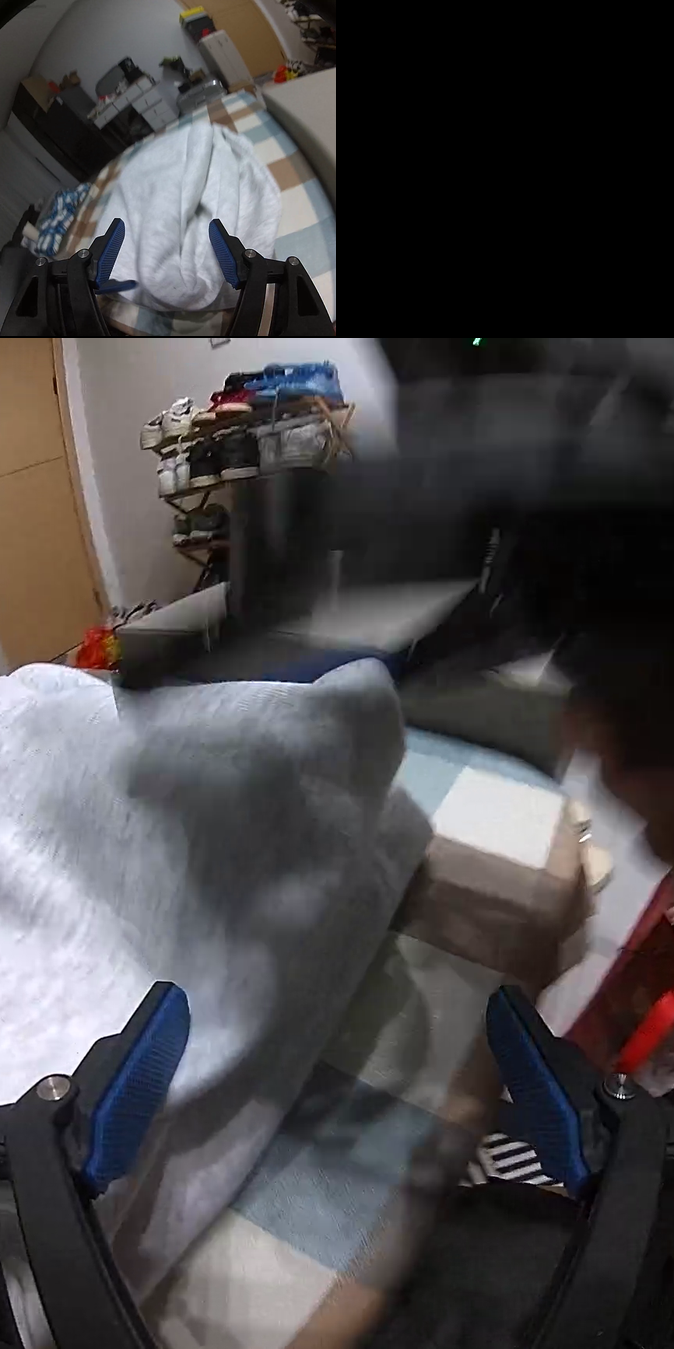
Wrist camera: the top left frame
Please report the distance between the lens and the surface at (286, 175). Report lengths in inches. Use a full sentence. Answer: Seen from the camera, the surface at (286, 175) lies at a depth of 7.3 inches.
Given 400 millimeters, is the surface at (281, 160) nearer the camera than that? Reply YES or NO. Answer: YES.
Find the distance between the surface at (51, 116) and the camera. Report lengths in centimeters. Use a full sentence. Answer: The distance between the lens and the surface at (51, 116) is 166.0 centimeters.
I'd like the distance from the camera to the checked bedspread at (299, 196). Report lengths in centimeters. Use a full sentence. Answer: Seen from the camera, the checked bedspread at (299, 196) lies at a depth of 15.3 centimeters.
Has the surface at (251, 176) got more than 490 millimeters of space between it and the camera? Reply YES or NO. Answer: NO.
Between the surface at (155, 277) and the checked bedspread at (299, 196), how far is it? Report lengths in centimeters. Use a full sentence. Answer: The distance separating the checked bedspread at (299, 196) and the surface at (155, 277) is roughly 19.7 centimeters.
